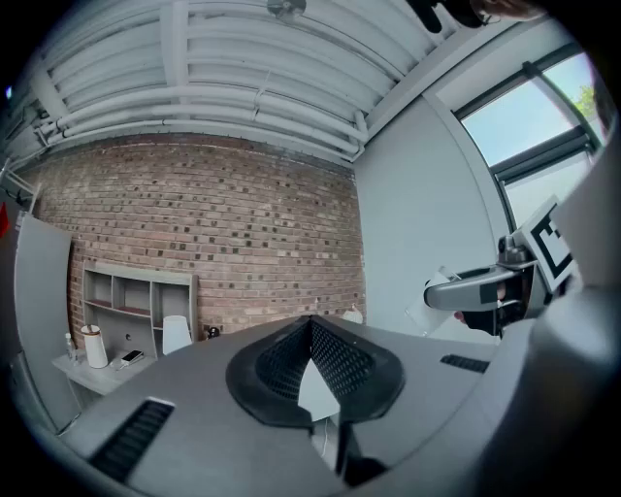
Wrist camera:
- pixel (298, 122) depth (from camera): 98.7 centimetres
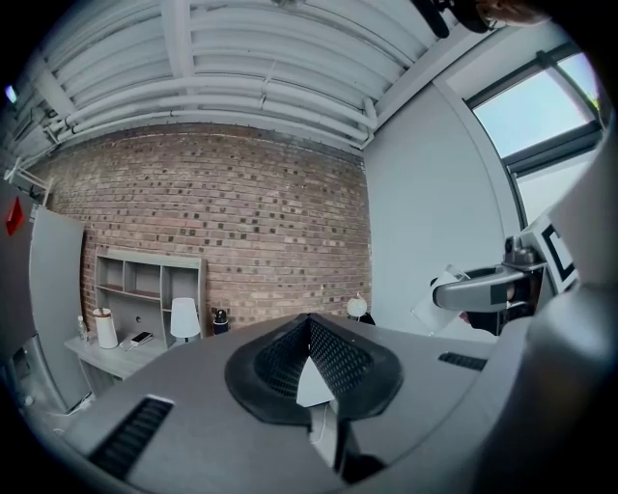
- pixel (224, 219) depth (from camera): 92.7 centimetres
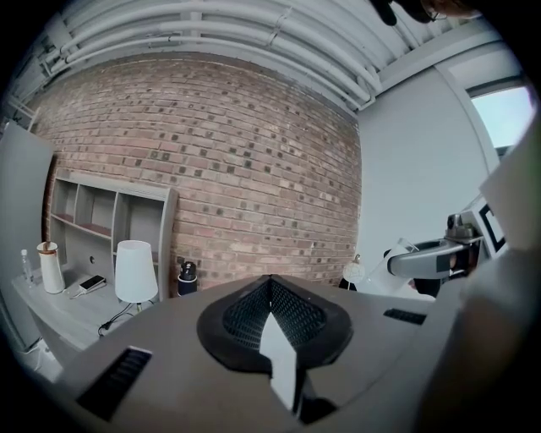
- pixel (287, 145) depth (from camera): 76.5 centimetres
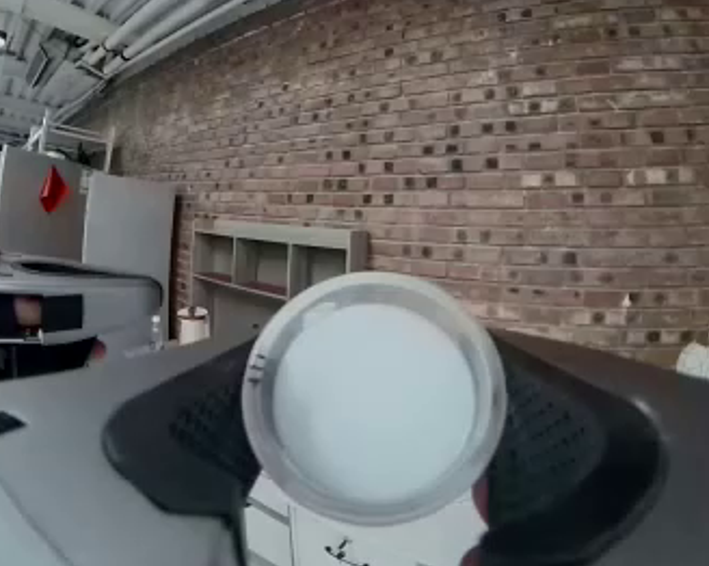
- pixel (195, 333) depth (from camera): 128.2 centimetres
